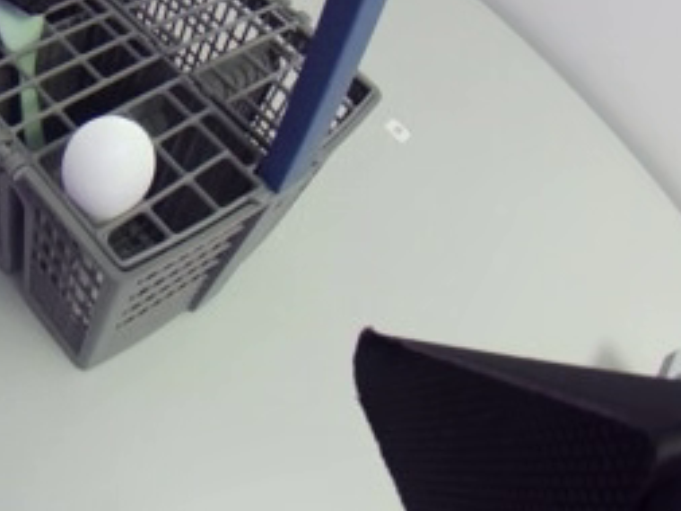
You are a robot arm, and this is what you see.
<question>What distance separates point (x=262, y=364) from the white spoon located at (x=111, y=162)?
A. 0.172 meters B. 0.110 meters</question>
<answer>A</answer>
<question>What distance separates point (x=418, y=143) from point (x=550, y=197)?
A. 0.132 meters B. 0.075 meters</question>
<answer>A</answer>
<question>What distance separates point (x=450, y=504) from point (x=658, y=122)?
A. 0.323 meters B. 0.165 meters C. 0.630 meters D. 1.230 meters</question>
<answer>C</answer>
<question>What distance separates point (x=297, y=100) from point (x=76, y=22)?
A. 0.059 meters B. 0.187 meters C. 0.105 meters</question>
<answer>C</answer>
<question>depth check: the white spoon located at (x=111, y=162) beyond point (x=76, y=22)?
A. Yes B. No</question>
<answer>B</answer>
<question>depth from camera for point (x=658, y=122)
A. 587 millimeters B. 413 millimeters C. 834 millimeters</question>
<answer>A</answer>
